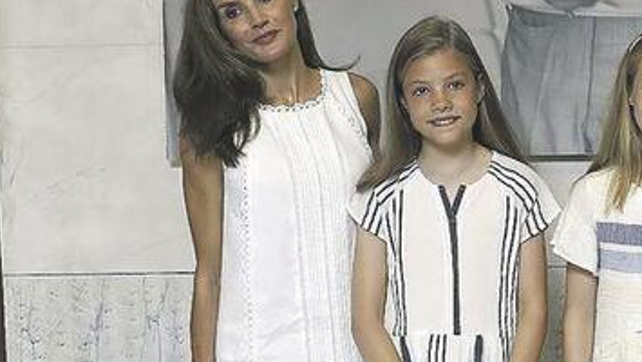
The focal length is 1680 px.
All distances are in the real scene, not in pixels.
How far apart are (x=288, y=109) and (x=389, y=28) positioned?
0.56m

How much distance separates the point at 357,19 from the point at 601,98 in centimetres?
54

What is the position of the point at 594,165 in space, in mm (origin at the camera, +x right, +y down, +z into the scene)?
(495, -28, 3033)

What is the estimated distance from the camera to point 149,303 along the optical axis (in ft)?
12.0

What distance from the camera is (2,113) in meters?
3.67

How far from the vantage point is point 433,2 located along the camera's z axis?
352cm

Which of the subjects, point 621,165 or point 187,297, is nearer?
point 621,165

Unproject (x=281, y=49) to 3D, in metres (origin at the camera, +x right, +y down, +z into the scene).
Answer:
(-0.07, -0.23, 3.02)

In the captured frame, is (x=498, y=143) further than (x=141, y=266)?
No

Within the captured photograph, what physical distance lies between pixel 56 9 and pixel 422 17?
785mm

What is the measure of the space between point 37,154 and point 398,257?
1042 mm

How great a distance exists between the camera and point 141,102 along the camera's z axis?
3.64 metres

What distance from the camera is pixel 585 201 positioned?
2.99m

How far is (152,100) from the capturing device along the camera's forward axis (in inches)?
143

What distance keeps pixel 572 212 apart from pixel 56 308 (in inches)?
49.5

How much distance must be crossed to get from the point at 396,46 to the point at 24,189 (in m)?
0.93

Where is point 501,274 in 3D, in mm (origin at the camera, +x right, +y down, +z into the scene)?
(320, 165, 2961)

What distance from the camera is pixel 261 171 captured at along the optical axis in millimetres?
2992

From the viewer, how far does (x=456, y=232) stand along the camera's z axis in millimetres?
2955

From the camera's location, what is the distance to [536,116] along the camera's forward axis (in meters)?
3.52

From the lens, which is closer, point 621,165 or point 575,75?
point 621,165
